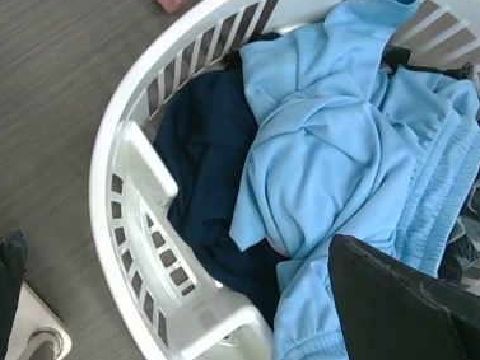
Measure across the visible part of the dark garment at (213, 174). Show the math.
Physical span ~ 20.4 cm
Edges: (194, 79), (237, 290)
Span in pixels = sqrt((237 - 194)**2 + (290 - 79)**2) = 215 px
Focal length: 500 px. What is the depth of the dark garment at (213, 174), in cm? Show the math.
Distance from the camera = focal length * physical span / span in pixels = 500 * 20.4 / 215 = 47.4 cm
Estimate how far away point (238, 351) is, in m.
0.435
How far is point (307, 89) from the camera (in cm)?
45.0
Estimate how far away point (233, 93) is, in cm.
46.9
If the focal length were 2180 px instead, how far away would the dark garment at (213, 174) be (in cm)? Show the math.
Distance from the camera = focal length * physical span / span in pixels = 2180 * 20.4 / 215 = 206.8 cm
